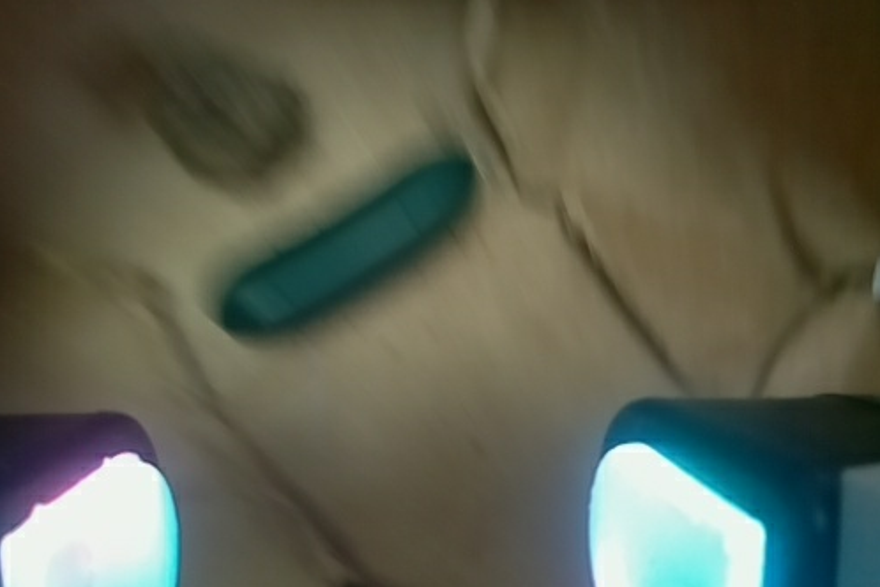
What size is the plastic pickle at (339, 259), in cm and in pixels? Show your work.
True size ≈ 7.7 cm
Opposite edges: (224, 328), (474, 180)
Size in the image = √((474 − 224)² + (328 − 180)²) = 291 px
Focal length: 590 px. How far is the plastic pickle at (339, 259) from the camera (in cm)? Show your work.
Distance from the camera = focal length × true size / size in the image = 590 × 7.7 / 291 = 15.6 cm
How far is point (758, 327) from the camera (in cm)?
16.1
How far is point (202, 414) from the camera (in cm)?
14.0
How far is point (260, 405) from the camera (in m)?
0.146
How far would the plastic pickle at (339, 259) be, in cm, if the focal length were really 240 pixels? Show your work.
Distance from the camera = focal length × true size / size in the image = 240 × 7.7 / 291 = 6.4 cm
